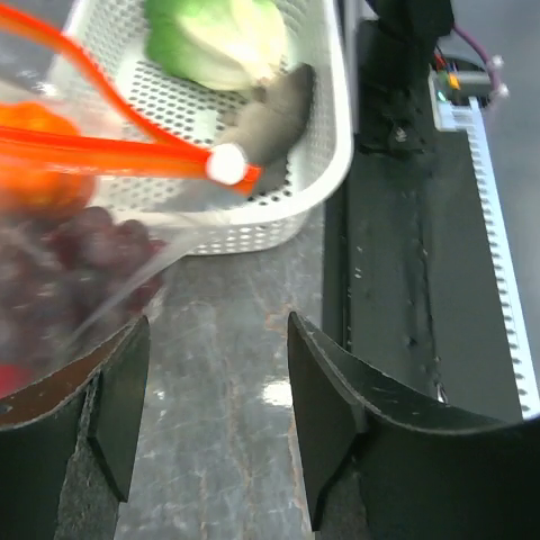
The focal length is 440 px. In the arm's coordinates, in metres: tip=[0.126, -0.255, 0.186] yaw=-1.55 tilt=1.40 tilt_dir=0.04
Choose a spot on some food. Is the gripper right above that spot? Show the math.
Food: at (217, 44)
Spot straight below the gripper: (249, 427)
Error right in the image ≈ -0.013 m
Error up in the image ≈ 0.303 m
Image right, in the arm's axes = (cos(yaw), sin(yaw)) = (cos(-1.55), sin(-1.55)) = (0.021, -1.000)
Image up, in the arm's axes = (-sin(yaw), cos(yaw)) = (1.000, 0.021)
Move = error right × image right + error up × image up = -0.013 × (0.021, -1.000) + 0.303 × (1.000, 0.021) = (0.303, 0.019) m
Goal = tip + move = (0.126, -0.255) + (0.303, 0.019) = (0.429, -0.236) m
Distance to move = √(0.303² + 0.019²) = 0.304 m
Lined up (within 0.02 m)? 0.304 ≥ 0.02, so no
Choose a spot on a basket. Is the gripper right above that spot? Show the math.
Basket: at (109, 27)
Spot straight below the gripper: (249, 427)
Error right in the image ≈ -0.131 m
Error up in the image ≈ 0.396 m
Image right, in the arm's axes = (cos(yaw), sin(yaw)) = (cos(-1.55), sin(-1.55)) = (0.021, -1.000)
Image up, in the arm's axes = (-sin(yaw), cos(yaw)) = (1.000, 0.021)
Move = error right × image right + error up × image up = -0.131 × (0.021, -1.000) + 0.396 × (1.000, 0.021) = (0.393, 0.139) m
Goal = tip + move = (0.126, -0.255) + (0.393, 0.139) = (0.519, -0.116) m
Distance to move = √(0.393² + 0.139²) = 0.417 m
Lined up (within 0.02 m)? 0.417 ≥ 0.02, so no
